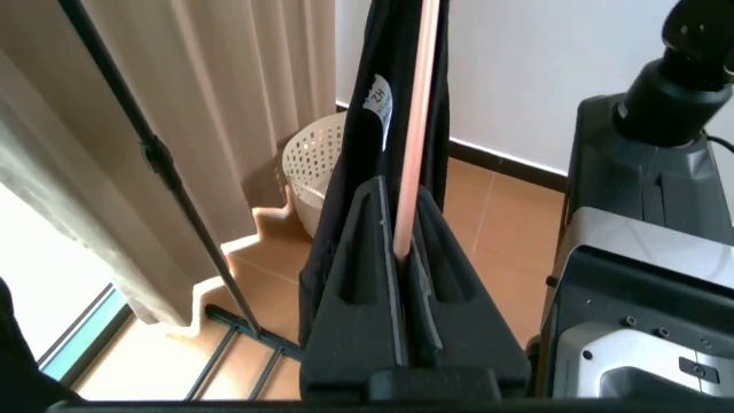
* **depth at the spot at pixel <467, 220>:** 1.502 metres
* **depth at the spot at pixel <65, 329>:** 1.068 metres
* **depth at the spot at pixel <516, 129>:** 1.528 metres
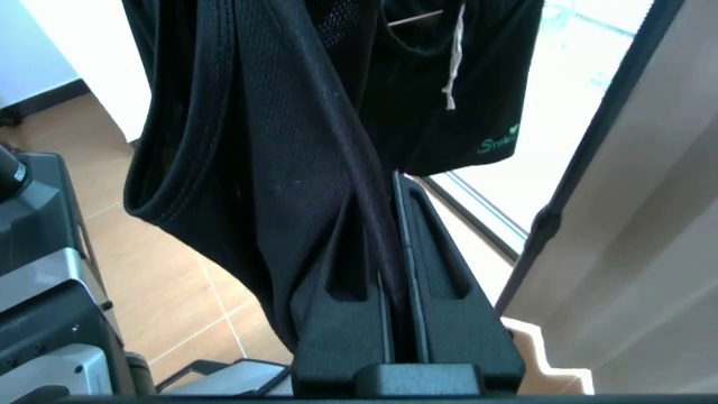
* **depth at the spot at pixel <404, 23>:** 0.491 metres
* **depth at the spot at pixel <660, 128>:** 0.556 metres
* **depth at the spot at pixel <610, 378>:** 0.963 metres
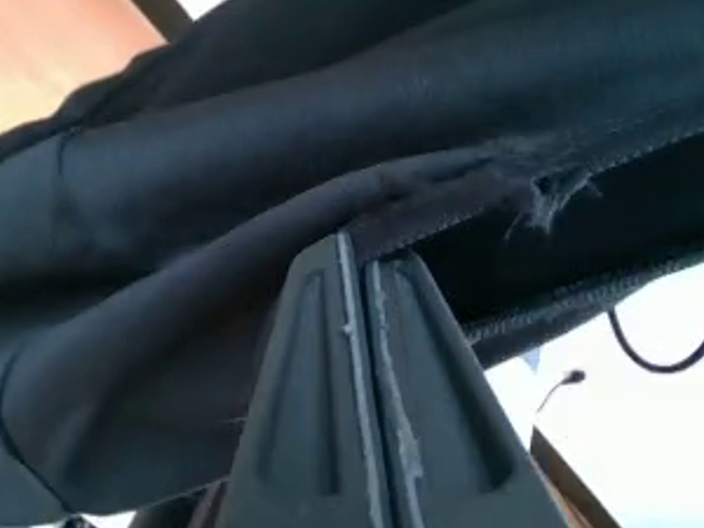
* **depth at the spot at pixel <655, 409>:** 2.045 metres
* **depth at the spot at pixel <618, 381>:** 1.991 metres
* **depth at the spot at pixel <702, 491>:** 2.234 metres
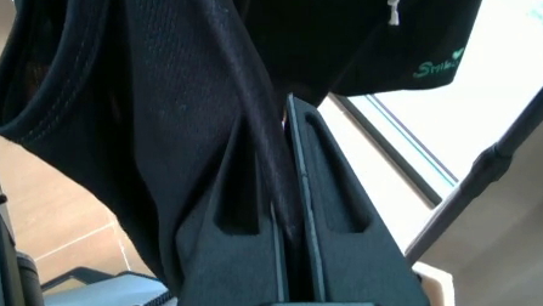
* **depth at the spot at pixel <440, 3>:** 0.614 metres
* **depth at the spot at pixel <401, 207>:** 1.360 metres
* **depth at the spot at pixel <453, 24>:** 0.660 metres
